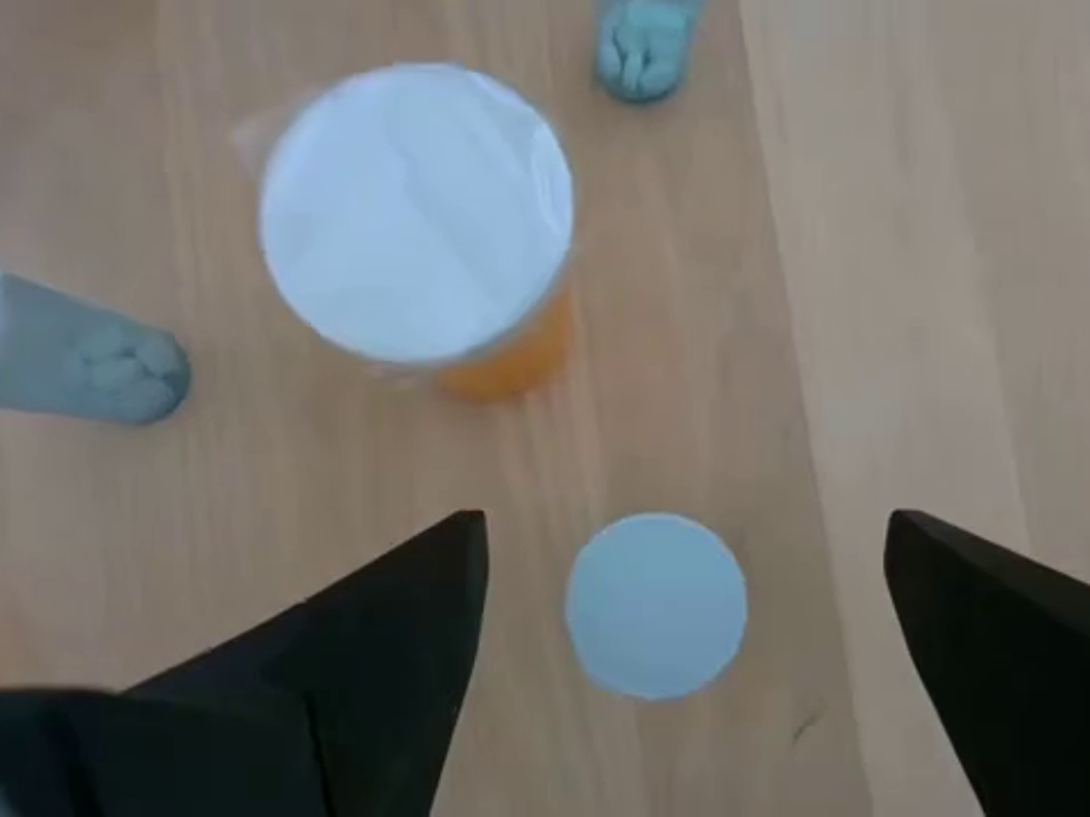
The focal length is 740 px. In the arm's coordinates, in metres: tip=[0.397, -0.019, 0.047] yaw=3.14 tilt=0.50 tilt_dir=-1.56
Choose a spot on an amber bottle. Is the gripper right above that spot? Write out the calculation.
Amber bottle: pixel (412, 216)
Where the gripper would land: (684, 535)
Gap right in the picture ≈ -0.039 m
Gap up in the picture ≈ 0.044 m
Picture right, in the arm's axes = (cos(yaw), sin(yaw)) = (cos(3.14), sin(3.14)) = (-1.000, 0.002)
Picture up, in the arm's axes = (-sin(yaw), cos(yaw)) = (-0.002, -1.000)
Move = gap right × picture right + gap up × picture up = -0.039 × (-1.000, 0.002) + 0.044 × (-0.002, -1.000) = (0.039, -0.044) m
Target = tip + move = (0.397, -0.019) + (0.039, -0.044) = (0.436, -0.063) m
Distance to move = √(0.039² + (-0.044)²) = 0.059 m
Lined up (within 0.02 m)? 0.059 ≥ 0.02, so no
